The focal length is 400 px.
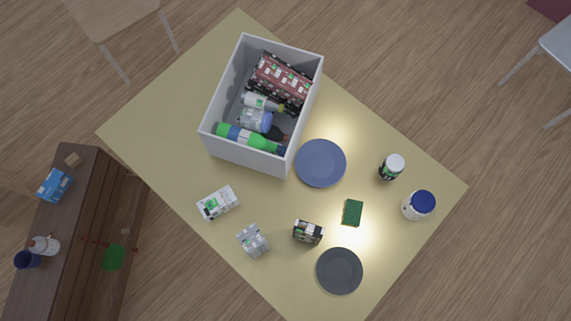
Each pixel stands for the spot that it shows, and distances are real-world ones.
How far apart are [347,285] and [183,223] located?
126.2 centimetres

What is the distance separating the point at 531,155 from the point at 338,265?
1752mm

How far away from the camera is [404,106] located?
2.541m

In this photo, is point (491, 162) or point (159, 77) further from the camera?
point (491, 162)

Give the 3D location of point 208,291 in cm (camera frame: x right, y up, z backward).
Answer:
(-42.4, -71.7, -218.7)

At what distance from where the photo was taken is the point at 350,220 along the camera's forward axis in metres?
1.376

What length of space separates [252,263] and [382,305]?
1113 mm

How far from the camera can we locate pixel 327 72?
2621 millimetres

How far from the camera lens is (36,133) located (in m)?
2.486

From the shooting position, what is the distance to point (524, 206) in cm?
233.6

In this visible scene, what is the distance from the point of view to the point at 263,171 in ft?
4.727

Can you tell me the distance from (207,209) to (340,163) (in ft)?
1.647

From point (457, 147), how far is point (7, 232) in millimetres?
2703

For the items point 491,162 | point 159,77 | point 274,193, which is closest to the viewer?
point 274,193

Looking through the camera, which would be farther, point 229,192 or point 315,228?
point 229,192

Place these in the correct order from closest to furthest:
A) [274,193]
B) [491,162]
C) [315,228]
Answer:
[315,228]
[274,193]
[491,162]

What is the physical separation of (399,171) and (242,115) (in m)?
0.569

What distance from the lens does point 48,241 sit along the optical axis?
161.8cm

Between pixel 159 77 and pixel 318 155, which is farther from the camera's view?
pixel 159 77

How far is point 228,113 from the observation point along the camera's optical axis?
152.6 centimetres

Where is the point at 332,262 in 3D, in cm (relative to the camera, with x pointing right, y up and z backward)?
(15.9, -34.7, -135.7)

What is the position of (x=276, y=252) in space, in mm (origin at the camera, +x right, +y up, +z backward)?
(-30, -316, -1372)

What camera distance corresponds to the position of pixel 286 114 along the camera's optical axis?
1481 millimetres
